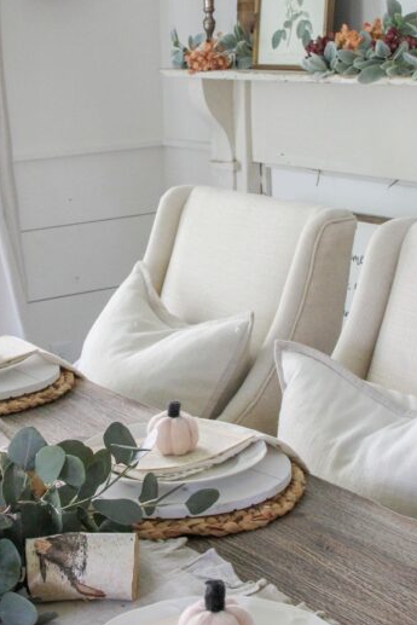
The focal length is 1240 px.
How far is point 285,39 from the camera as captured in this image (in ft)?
11.5

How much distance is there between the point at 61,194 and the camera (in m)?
4.22

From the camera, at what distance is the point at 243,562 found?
4.94 feet

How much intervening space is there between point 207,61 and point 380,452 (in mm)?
2036

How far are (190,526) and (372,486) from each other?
1.27 ft

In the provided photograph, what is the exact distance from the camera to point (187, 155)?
4.31m

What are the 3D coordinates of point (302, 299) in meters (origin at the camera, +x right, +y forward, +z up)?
(0.19, 2.48, 0.03)

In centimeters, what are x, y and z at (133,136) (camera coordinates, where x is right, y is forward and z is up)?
(-27, 436, 62)

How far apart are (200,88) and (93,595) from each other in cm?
258

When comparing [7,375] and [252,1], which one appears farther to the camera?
[252,1]

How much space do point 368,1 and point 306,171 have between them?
1.72 ft

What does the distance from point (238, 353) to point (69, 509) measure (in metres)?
0.97

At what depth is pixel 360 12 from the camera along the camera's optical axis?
135 inches

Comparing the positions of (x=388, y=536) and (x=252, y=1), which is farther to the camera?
(x=252, y=1)

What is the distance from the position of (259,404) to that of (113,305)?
42 centimetres

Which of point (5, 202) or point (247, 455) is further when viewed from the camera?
point (5, 202)

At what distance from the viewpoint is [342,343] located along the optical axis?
2.26 meters

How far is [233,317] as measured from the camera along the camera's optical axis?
242cm

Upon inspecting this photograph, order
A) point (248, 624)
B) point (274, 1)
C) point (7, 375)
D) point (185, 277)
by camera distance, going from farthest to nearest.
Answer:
point (274, 1) > point (185, 277) > point (7, 375) > point (248, 624)

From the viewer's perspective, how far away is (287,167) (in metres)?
3.67

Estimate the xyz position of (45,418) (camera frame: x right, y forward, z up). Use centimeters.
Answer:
(-27, 208, -18)

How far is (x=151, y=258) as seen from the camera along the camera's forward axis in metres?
2.89

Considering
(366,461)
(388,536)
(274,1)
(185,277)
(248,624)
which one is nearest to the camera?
(248,624)
